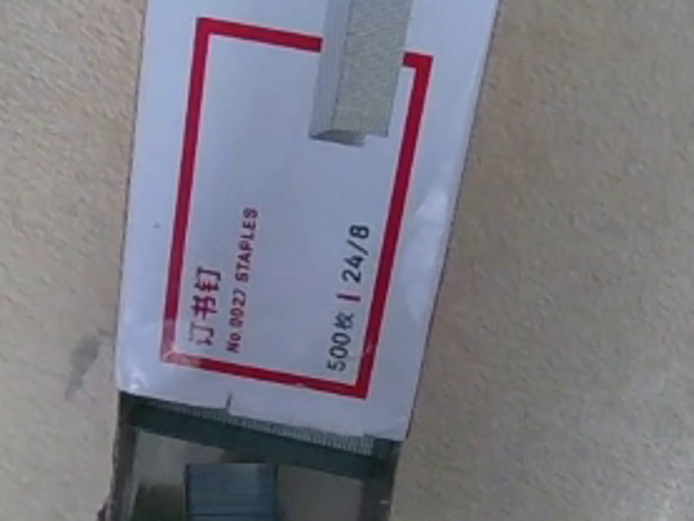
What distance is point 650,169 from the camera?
0.14 metres

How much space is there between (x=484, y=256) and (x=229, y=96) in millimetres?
39

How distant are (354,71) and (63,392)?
63 mm

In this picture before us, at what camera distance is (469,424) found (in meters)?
0.15

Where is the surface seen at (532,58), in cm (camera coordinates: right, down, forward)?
(2.2, -2.4, 13.4)

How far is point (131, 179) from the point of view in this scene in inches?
5.13

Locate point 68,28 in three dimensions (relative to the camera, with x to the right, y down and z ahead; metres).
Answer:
(-0.035, -0.029, 0.137)

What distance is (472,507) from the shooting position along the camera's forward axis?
0.495 feet

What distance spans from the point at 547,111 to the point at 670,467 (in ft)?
0.17

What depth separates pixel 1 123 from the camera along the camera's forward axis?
5.56 inches

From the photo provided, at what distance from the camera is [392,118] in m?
0.12

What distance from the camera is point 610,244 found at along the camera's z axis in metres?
0.14

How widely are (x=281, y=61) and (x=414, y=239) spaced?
2.6 centimetres

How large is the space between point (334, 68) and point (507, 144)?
26 millimetres

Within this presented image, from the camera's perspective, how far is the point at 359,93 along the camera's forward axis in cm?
12.4

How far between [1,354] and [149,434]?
2.5 cm

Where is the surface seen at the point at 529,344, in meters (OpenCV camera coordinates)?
(0.024, 0.011, 0.144)

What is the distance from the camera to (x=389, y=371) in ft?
0.45
